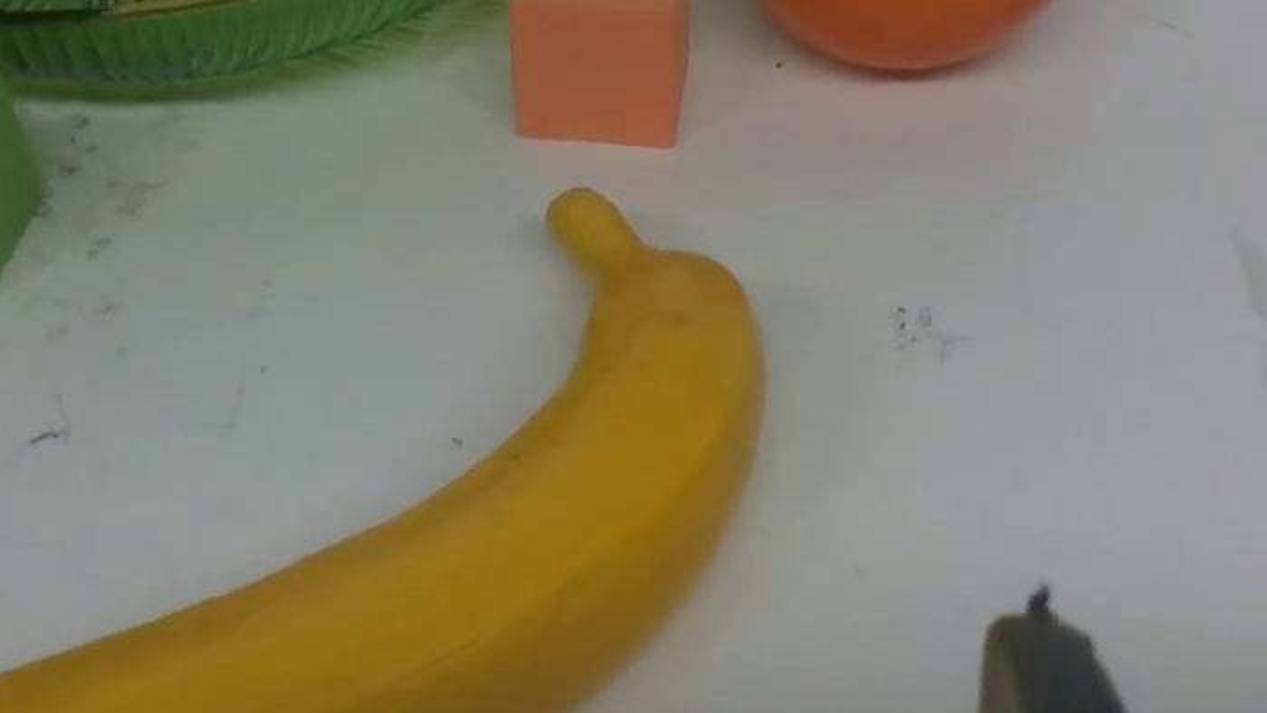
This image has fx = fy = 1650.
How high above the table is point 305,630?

It's 34 millimetres up.

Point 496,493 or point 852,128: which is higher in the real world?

It's point 496,493.

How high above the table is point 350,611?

Its height is 34 millimetres.

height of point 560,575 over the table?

Its height is 31 millimetres.

